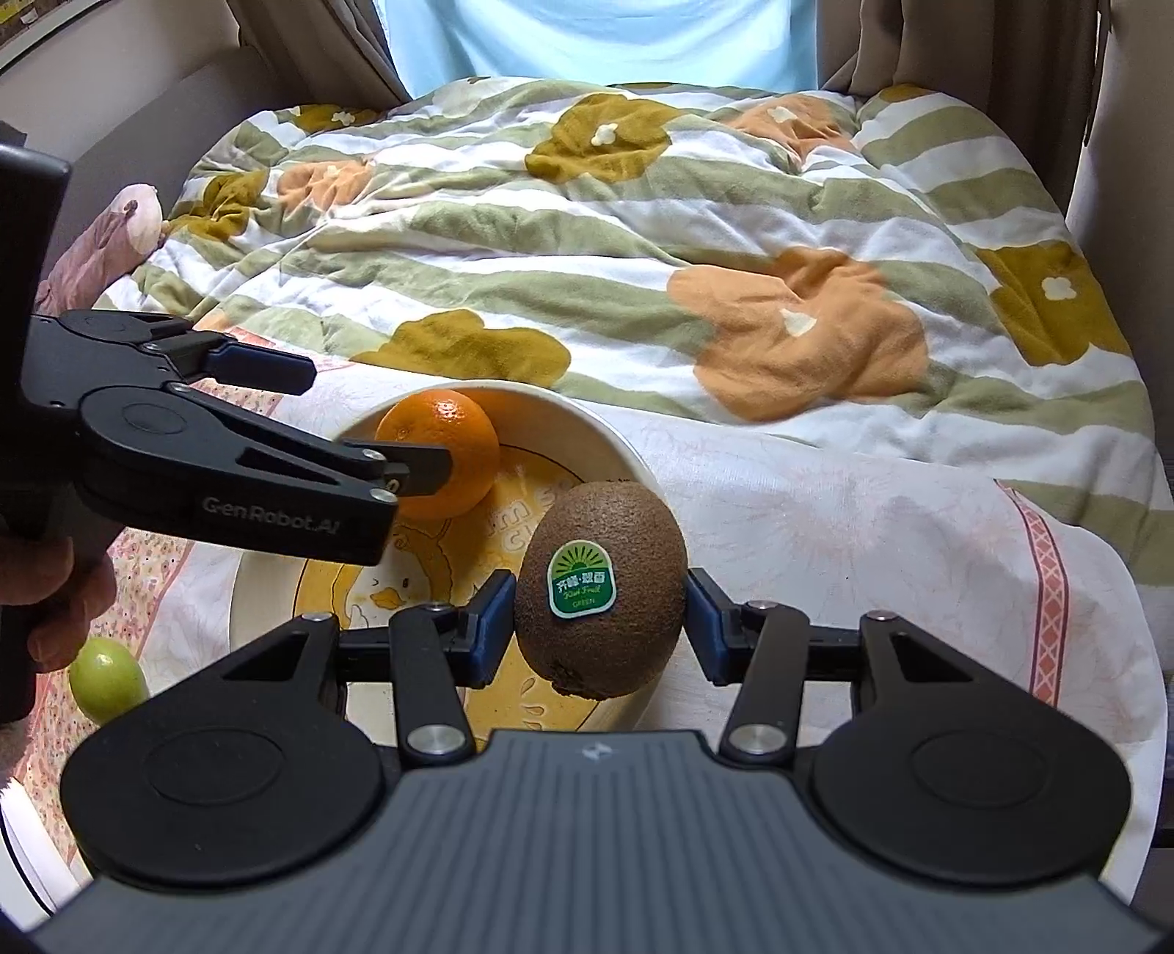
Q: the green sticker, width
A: I'd estimate 0.016m.
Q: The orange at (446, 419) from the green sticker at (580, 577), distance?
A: ~0.123m
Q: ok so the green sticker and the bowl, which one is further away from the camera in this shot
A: The bowl is further.
